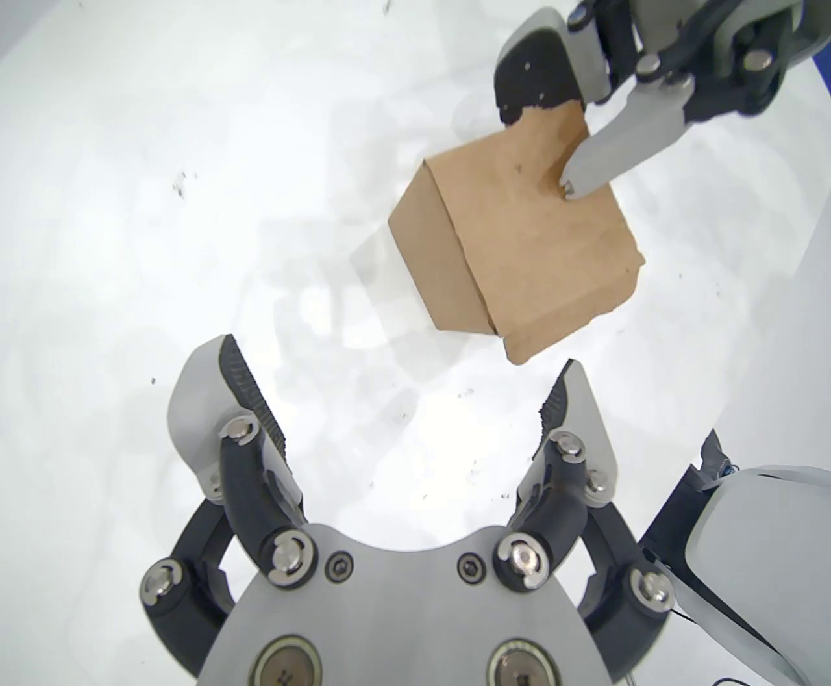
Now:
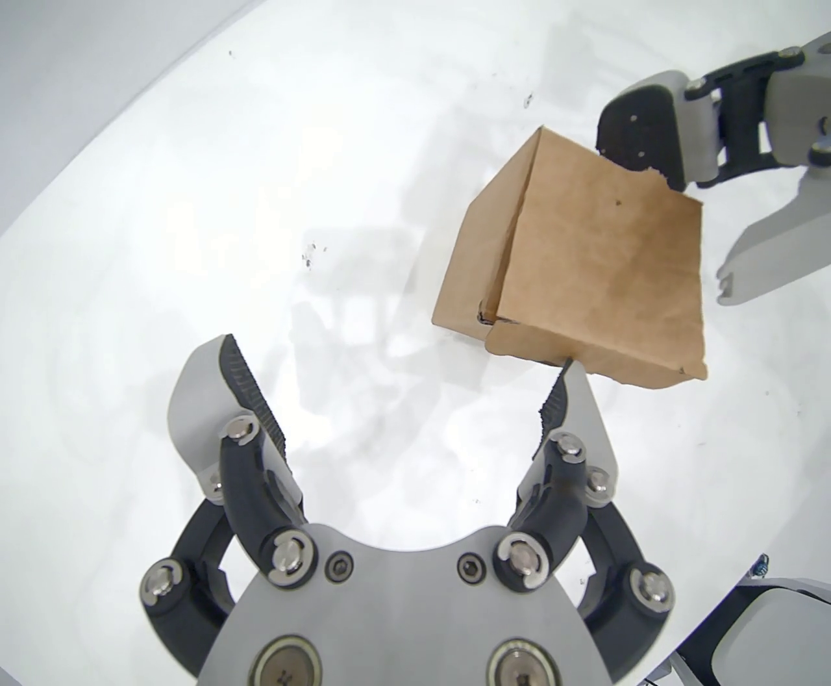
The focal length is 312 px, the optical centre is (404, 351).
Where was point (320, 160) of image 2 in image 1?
[177, 87]
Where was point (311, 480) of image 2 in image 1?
hidden
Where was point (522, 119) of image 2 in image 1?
[384, 24]
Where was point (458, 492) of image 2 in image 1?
[381, 408]
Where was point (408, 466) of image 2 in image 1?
[324, 389]
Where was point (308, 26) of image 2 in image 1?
out of view
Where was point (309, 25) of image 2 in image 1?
out of view
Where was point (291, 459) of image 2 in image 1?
hidden
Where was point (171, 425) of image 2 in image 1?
on the gripper
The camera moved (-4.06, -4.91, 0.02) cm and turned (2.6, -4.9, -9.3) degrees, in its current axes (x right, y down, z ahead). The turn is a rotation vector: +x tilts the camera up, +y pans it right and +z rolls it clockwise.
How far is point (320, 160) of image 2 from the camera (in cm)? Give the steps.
In image 1: (177, 87)
Lens distortion: too large to triangulate
Depth by eye ≈ 18.2 cm
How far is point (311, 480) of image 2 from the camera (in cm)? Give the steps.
In image 1: hidden, so can't triangulate
Depth by eye ≈ 19.4 cm
